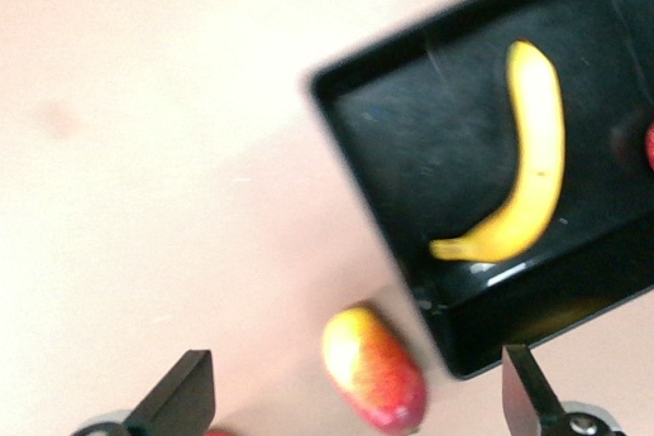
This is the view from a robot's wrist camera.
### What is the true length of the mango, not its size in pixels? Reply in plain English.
Around 11.7 centimetres, longest side.

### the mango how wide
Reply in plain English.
6.5 centimetres

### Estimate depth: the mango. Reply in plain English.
Approximately 39.7 centimetres.

